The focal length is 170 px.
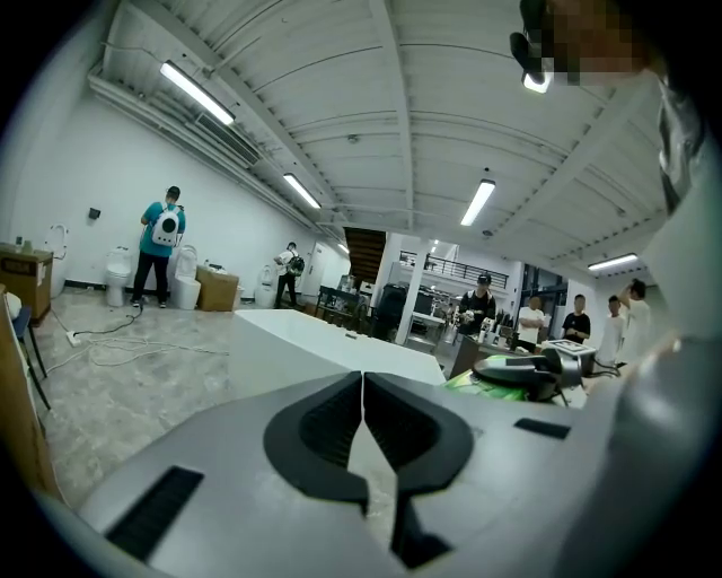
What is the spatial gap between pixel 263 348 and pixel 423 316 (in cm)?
341.6

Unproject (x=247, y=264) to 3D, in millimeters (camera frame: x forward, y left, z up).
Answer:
(3662, 2691, 577)

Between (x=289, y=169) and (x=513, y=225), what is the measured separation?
4.414 metres

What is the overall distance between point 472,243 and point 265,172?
499.7 cm

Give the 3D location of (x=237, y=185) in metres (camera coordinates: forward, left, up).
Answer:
(2.843, 2.593, 2.196)

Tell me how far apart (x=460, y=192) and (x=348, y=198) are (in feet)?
7.730

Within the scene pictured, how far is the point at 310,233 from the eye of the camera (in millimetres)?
5655

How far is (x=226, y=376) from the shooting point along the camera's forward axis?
1.083 m

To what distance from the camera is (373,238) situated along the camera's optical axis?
16.486 feet

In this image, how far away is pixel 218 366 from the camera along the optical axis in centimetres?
116.3

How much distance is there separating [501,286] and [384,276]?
24.163 feet

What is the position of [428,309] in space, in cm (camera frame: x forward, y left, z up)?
(399.5, -169.2, -52.5)

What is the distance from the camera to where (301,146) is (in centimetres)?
216.5

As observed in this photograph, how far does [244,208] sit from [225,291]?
1997 mm

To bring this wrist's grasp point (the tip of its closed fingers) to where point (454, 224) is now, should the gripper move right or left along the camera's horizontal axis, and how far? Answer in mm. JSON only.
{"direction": "right", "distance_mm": 2124}

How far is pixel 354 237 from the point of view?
5.225 m

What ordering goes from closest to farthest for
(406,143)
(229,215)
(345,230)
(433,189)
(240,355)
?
1. (240,355)
2. (406,143)
3. (433,189)
4. (229,215)
5. (345,230)

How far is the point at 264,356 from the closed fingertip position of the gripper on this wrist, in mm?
1091

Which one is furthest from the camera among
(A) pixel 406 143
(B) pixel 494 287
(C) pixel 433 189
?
(B) pixel 494 287

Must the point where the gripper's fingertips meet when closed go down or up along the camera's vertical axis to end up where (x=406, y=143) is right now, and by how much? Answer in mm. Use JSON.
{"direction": "up", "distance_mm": 1736}

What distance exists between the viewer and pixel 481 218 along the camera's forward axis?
2.818m

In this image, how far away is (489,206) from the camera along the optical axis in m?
2.383

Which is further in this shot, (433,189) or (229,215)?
(229,215)

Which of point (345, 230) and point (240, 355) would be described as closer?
point (240, 355)

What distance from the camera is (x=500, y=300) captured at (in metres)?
7.467

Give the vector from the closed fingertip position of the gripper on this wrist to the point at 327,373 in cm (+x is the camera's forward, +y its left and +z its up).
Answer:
(70.2, 16.9, -38.0)

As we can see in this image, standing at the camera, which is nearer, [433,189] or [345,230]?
[433,189]
